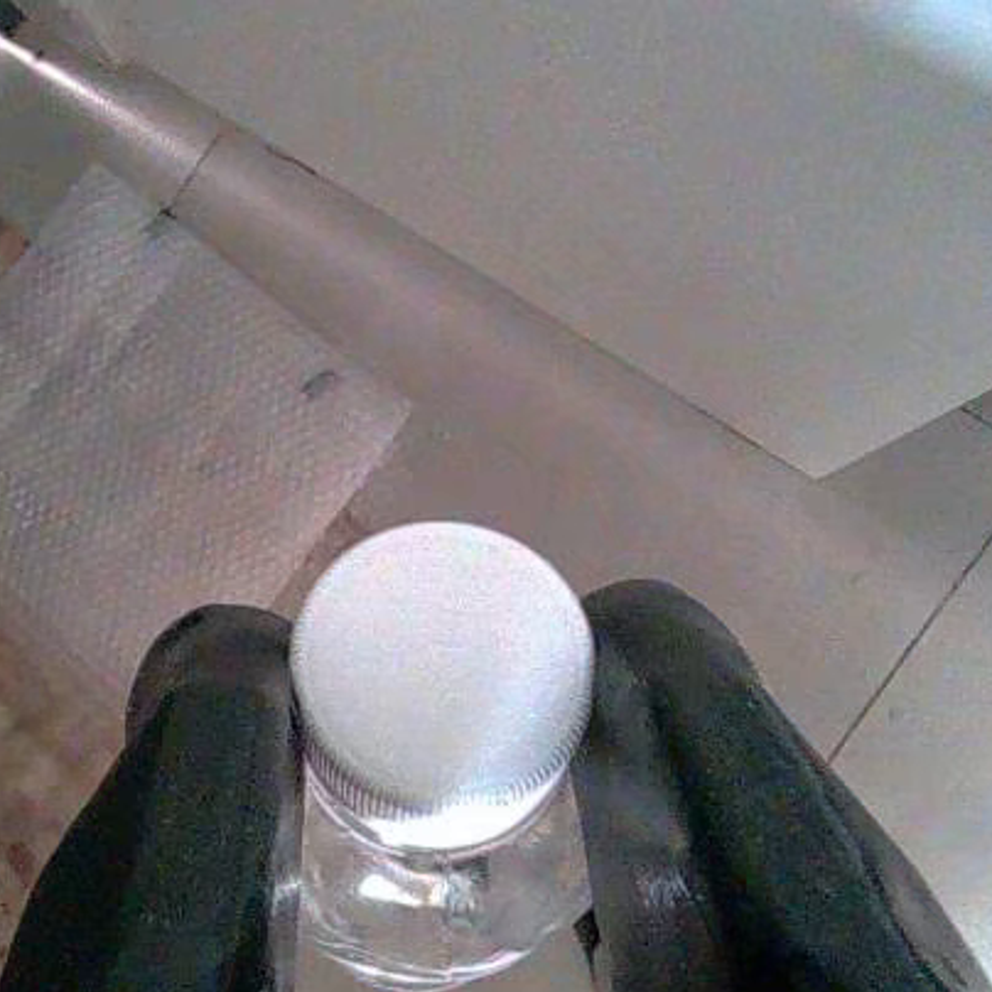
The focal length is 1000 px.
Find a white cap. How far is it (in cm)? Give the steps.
Pixel: (443, 644)
Edge pixels: (441, 524), (441, 850)
Span in the image = 850 − 524 = 326 px
Actual span ≈ 2.9 cm
Depth = focal length × actual span / span in the image = 1000 × 2.9 / 326 = 8.9 cm
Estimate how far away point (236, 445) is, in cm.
70.9
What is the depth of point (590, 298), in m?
0.618
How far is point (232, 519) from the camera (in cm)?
70.5
